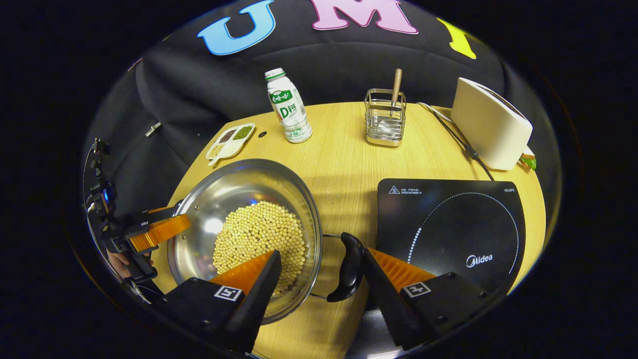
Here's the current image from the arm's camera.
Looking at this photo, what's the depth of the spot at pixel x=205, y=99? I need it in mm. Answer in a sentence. The estimated depth of the spot at pixel x=205, y=99 from the camera is 505 mm.
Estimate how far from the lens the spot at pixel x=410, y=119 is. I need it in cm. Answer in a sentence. The distance between the lens and the spot at pixel x=410, y=119 is 36.0 cm.
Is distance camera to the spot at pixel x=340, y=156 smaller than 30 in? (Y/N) Y.
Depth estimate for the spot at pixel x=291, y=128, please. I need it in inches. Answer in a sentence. Along the camera's viewing axis, the spot at pixel x=291, y=128 is 13.7 in out.
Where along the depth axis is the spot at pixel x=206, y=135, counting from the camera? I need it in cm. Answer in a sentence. The distance between the lens and the spot at pixel x=206, y=135 is 67.3 cm.
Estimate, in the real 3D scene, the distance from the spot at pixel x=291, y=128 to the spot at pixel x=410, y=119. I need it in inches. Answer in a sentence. The estimated distance from the spot at pixel x=410, y=119 to the spot at pixel x=291, y=128 is 12.4 in.
